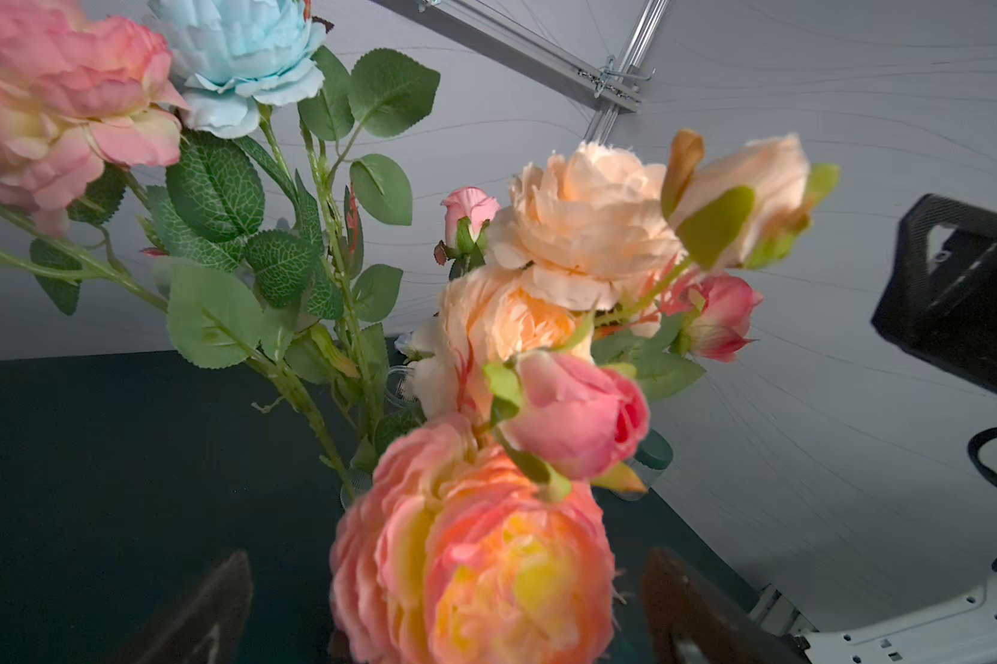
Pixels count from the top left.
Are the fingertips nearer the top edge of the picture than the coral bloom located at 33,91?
no
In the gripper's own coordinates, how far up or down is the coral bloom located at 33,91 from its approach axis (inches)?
up by 3.9 in
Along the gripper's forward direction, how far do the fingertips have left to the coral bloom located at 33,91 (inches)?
2.8 in
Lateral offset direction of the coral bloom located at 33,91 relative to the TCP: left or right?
left
